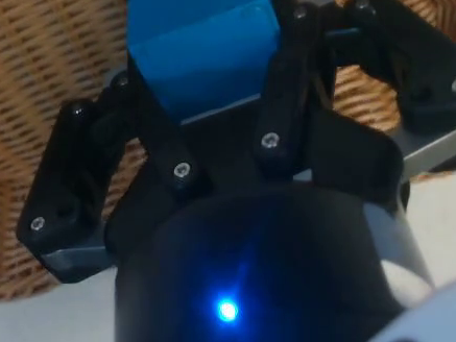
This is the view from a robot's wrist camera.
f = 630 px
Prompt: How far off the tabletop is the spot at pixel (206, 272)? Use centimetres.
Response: 19.3

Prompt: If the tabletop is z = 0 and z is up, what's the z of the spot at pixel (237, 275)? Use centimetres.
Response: 19.6

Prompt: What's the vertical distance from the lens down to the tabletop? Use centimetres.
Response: 26.8

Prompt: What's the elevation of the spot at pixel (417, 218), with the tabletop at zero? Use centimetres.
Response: 0.0

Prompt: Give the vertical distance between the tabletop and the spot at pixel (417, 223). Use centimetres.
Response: 0.0

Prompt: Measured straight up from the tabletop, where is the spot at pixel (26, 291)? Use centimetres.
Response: 6.1

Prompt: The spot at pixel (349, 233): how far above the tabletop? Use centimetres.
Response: 18.9

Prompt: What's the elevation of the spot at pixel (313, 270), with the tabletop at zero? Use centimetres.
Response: 19.7

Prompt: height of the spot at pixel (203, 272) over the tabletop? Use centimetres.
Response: 19.3

